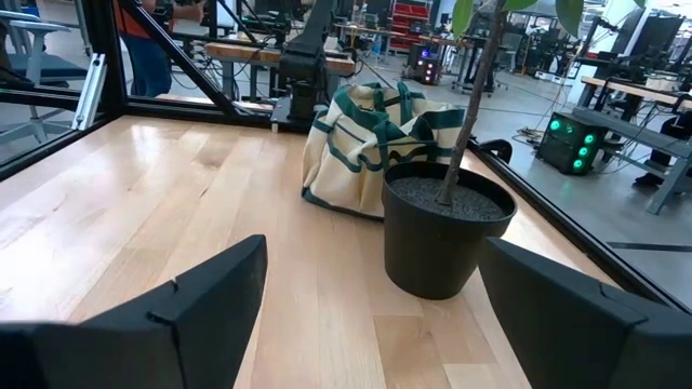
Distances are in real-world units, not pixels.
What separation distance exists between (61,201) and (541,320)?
47.1 cm

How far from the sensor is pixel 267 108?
76.1 centimetres

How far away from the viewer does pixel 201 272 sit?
7.7 cm

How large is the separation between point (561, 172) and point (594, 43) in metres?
1.55

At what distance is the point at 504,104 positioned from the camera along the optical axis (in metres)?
4.50

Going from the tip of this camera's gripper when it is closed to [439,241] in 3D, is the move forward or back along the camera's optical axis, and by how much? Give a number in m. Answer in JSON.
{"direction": "forward", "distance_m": 0.175}

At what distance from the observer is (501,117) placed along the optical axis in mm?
3894

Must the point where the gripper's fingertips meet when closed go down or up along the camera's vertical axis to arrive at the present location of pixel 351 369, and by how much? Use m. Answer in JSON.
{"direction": "down", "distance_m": 0.106}

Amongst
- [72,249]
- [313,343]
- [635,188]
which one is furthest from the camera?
[635,188]

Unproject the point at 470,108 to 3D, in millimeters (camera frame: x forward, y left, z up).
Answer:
(278, -100, 67)

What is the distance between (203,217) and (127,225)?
0.07m

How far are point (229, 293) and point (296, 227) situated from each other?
1.061 feet

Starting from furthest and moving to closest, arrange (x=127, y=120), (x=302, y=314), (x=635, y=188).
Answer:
(x=635, y=188), (x=127, y=120), (x=302, y=314)

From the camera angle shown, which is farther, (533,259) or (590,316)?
(533,259)

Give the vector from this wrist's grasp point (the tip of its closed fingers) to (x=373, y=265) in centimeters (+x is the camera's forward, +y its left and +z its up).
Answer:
(24.8, -1.9, -5.5)

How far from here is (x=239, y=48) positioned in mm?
1767

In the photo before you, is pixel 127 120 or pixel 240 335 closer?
pixel 240 335

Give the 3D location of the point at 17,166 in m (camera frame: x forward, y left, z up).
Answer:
(0.434, 0.407, 0.032)

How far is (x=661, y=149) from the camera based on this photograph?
257.0 cm

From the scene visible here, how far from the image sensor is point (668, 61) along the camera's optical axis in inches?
120.63

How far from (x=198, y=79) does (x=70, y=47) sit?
372.1 cm

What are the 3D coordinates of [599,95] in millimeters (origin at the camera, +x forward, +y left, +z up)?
(3269, -2396, 916)

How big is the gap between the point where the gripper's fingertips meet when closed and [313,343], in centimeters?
18.4

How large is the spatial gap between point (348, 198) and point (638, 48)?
13.812 feet

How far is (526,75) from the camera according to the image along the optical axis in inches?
185.26

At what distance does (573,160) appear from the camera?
2.99 m

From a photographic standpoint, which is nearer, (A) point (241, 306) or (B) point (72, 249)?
(A) point (241, 306)
